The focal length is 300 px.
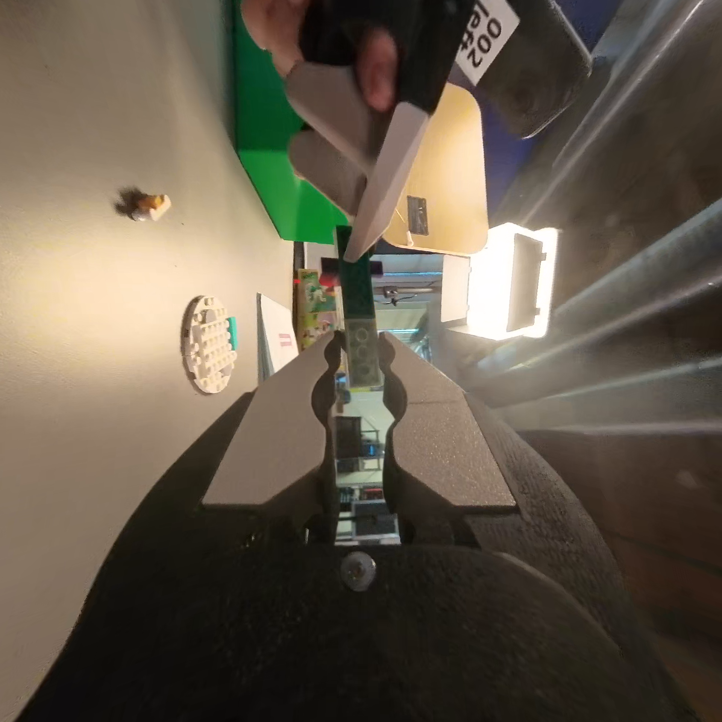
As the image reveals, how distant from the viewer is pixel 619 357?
108.43 inches

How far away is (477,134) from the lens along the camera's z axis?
604 millimetres

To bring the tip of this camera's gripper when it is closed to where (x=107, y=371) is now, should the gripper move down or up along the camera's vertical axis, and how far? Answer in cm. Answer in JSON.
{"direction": "down", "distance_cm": 1.8}

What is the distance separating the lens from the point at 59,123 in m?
0.098

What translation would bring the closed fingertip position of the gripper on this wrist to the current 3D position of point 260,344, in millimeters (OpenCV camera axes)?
(-104, -4, 162)

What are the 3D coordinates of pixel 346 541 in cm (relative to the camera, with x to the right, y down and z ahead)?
(-13.9, 177.5, 297.5)

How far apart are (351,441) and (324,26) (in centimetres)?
337.5

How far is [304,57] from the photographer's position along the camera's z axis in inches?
5.31

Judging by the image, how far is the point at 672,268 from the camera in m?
1.762

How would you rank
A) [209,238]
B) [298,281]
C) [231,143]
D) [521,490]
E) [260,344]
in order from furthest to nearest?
1. [298,281]
2. [260,344]
3. [231,143]
4. [209,238]
5. [521,490]

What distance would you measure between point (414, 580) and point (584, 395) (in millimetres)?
3169

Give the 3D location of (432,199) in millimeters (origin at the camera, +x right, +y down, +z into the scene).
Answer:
(131, -297, 556)

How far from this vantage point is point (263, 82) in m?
0.259

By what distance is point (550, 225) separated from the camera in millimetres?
3305

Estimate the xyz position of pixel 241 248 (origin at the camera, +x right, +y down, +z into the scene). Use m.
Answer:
(-0.107, -0.100, 0.270)

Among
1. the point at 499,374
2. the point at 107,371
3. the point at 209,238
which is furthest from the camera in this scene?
the point at 499,374

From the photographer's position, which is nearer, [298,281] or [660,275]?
[298,281]

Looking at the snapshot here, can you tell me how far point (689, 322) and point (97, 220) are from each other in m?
3.387

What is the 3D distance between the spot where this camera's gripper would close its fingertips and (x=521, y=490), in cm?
10.3

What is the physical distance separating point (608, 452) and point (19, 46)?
3.753 meters

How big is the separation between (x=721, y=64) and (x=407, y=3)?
325.3 centimetres

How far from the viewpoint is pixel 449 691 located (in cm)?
3.9

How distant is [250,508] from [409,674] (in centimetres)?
3.9

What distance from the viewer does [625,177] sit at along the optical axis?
2.535 meters

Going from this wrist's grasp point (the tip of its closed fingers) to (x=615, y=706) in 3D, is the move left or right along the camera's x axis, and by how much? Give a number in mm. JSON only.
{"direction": "right", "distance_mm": 32}

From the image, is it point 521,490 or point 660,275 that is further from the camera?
point 660,275

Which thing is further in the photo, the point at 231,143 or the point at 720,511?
the point at 720,511
